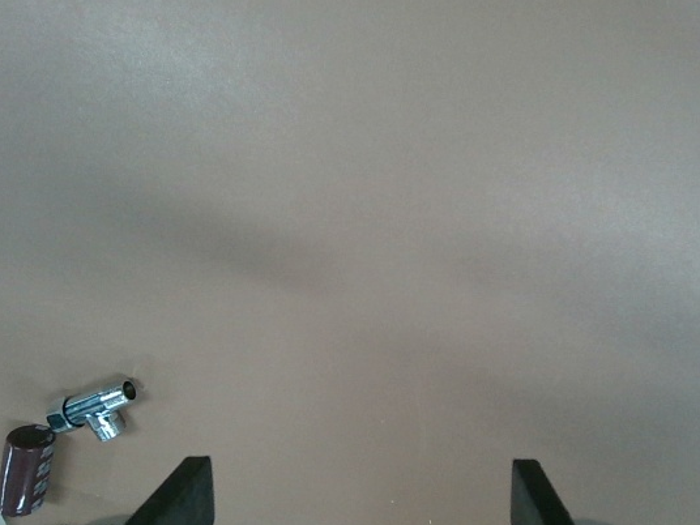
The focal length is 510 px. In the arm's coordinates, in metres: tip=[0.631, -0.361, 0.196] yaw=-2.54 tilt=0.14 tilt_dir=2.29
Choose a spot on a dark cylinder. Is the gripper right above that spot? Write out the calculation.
Dark cylinder: at (28, 468)
Going straight down, the gripper lands at: (374, 321)
Offset right in the image ≈ -0.252 m
Offset up in the image ≈ -0.100 m
Image right, in the arm's axes = (cos(yaw), sin(yaw)) = (cos(-2.54), sin(-2.54)) = (-0.824, -0.566)
Image up, in the arm's axes = (-sin(yaw), cos(yaw)) = (0.566, -0.824)
Move = offset right × image right + offset up × image up = -0.252 × (-0.824, -0.566) + (-0.100) × (0.566, -0.824) = (0.151, 0.225) m
Goal = tip + move = (0.631, -0.361) + (0.151, 0.225) = (0.782, -0.136) m
Length of the move = √(0.151² + 0.225²) = 0.271 m
Lined up (within 0.02 m)? 0.271 ≥ 0.02, so no
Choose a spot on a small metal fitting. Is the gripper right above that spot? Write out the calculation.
Small metal fitting: at (97, 405)
Going straight down, the gripper lands at: (374, 321)
Offset right in the image ≈ -0.197 m
Offset up in the image ≈ -0.054 m
Image right, in the arm's axes = (cos(yaw), sin(yaw)) = (cos(-2.54), sin(-2.54)) = (-0.824, -0.566)
Image up, in the arm's axes = (-sin(yaw), cos(yaw)) = (0.566, -0.824)
Move = offset right × image right + offset up × image up = -0.197 × (-0.824, -0.566) + (-0.054) × (0.566, -0.824) = (0.132, 0.156) m
Goal = tip + move = (0.631, -0.361) + (0.132, 0.156) = (0.763, -0.205) m
Length of the move = √(0.132² + 0.156²) = 0.204 m
Lined up (within 0.02 m)? 0.204 ≥ 0.02, so no
